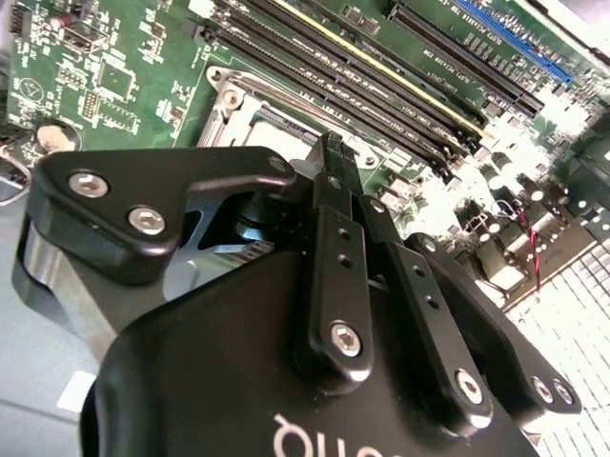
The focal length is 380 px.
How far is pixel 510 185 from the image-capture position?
0.732 feet

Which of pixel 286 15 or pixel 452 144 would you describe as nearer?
pixel 286 15

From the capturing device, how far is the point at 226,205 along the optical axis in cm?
11.4

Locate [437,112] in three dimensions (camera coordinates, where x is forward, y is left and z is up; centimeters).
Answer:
(19.7, -7.0, 6.0)

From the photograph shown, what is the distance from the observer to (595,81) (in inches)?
7.19

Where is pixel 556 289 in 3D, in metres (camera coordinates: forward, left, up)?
(0.210, -0.142, -0.035)

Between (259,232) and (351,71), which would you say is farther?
(351,71)

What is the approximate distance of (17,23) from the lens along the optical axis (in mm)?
181

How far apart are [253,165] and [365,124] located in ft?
0.35

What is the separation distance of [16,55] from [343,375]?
23.4 cm

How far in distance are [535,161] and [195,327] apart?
21.9 centimetres

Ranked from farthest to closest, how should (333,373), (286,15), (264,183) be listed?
(286,15)
(264,183)
(333,373)

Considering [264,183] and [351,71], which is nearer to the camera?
[264,183]

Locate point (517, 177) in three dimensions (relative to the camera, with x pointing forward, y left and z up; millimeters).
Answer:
(220, -126, 29)

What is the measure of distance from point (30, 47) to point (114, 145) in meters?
0.06

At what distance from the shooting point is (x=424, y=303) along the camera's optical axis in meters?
0.09

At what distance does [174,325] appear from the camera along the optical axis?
63mm

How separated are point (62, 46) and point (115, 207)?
17.0cm

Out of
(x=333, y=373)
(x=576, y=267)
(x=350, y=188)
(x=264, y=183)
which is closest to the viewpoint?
(x=333, y=373)

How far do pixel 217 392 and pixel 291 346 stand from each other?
0.059 ft

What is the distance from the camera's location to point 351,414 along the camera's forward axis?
0.06 meters

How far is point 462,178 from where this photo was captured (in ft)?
0.72

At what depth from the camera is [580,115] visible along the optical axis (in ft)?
0.65
